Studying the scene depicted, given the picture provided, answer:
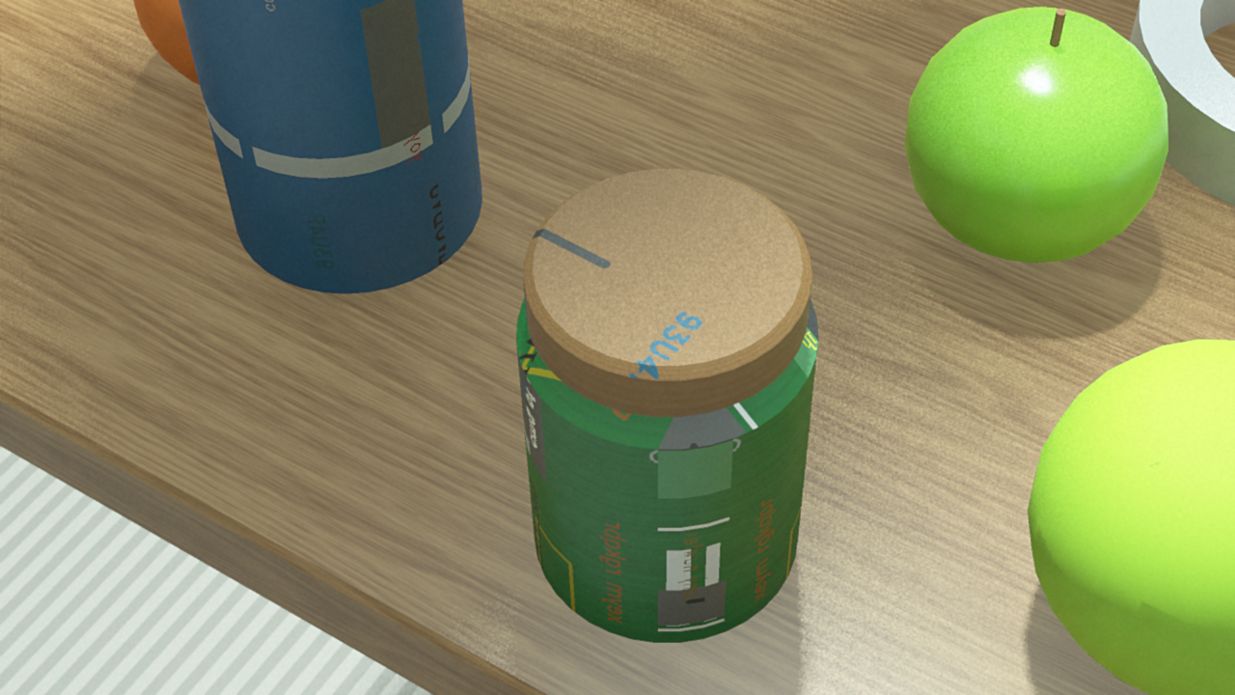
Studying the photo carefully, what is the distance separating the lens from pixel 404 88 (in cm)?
43.4

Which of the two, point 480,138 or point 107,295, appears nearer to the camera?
point 107,295

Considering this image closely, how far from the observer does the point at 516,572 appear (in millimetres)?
428

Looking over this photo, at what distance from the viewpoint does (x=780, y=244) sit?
361 mm

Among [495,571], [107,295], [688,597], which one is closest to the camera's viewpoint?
[688,597]

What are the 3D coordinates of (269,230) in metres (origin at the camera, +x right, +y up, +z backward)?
(-0.090, 0.030, -0.468)

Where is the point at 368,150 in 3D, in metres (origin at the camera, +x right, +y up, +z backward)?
(-0.061, 0.048, -0.442)

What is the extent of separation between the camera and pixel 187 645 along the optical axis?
1410 millimetres

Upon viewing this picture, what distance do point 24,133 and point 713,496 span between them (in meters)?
0.27

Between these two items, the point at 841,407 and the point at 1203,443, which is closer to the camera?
the point at 1203,443

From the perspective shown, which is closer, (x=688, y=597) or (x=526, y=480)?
(x=688, y=597)

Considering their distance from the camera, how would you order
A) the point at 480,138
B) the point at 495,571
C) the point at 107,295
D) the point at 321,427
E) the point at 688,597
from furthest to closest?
the point at 480,138
the point at 107,295
the point at 321,427
the point at 495,571
the point at 688,597

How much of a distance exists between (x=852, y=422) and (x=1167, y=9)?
0.17 meters

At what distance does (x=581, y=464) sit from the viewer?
1.203 ft

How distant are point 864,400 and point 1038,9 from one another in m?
0.11

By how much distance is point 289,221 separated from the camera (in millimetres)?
461

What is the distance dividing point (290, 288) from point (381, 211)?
45mm

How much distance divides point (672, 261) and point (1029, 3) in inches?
9.83

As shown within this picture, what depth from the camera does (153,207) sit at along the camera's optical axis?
51.0 centimetres

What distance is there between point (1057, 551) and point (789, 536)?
60mm

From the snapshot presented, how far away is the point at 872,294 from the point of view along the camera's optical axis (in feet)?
1.59

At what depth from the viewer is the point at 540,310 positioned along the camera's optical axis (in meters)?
0.35

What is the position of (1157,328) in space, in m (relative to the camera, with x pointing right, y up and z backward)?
(0.141, 0.005, -0.474)
